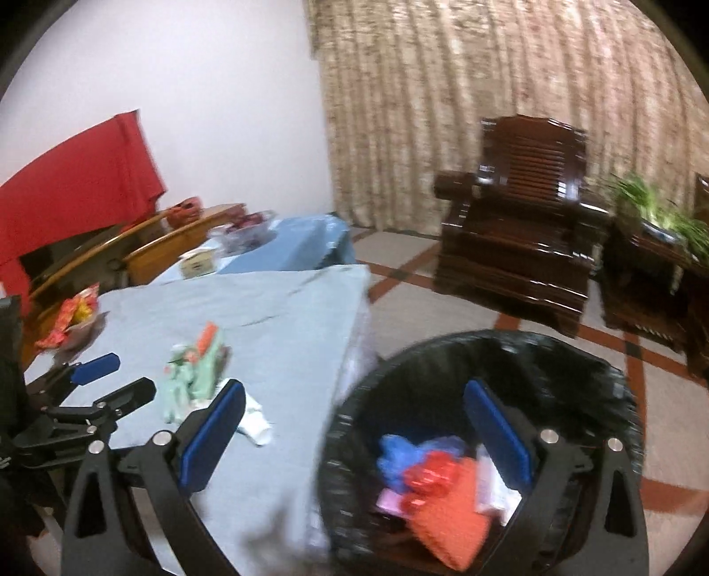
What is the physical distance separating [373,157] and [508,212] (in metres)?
1.300

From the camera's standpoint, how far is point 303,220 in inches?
43.34

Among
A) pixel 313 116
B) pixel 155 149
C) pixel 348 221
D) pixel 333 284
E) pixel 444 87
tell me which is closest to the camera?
pixel 333 284

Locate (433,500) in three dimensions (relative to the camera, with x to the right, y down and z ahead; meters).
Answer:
(0.089, 0.225, 0.239)

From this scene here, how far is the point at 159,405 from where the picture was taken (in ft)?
1.038

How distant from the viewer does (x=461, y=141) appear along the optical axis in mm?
1624

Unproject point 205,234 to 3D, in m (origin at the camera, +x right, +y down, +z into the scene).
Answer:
(-0.887, -0.402, 1.400)

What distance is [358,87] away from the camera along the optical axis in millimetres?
1855

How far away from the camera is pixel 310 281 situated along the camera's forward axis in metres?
0.579

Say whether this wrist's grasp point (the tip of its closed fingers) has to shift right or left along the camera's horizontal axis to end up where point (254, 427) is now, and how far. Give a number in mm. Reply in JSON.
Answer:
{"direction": "left", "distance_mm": 111}

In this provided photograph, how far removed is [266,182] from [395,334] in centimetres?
169.8

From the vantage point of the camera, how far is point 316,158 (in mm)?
2337

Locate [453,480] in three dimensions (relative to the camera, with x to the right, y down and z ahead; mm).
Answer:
(113, 205, 248)

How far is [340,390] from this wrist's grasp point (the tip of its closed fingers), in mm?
189

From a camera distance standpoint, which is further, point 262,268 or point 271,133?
point 271,133

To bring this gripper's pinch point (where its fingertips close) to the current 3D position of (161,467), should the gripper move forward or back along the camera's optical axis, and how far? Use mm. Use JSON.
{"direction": "back", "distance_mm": 79}

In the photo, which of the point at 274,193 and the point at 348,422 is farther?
the point at 274,193

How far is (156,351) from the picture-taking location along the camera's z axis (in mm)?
437

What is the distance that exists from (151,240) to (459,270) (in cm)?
169.3

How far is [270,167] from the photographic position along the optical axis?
2019 mm

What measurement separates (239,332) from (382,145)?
7.088 ft

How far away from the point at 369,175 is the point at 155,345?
2.275 metres

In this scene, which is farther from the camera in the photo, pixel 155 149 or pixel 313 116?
pixel 313 116

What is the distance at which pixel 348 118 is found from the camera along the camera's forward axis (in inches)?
82.57

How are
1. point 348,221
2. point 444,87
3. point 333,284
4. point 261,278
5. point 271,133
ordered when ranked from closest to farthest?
point 333,284 → point 261,278 → point 444,87 → point 271,133 → point 348,221

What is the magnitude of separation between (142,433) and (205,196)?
1876 mm

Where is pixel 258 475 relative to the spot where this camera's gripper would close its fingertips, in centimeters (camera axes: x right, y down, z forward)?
(-10.1, 14.2, 9.7)
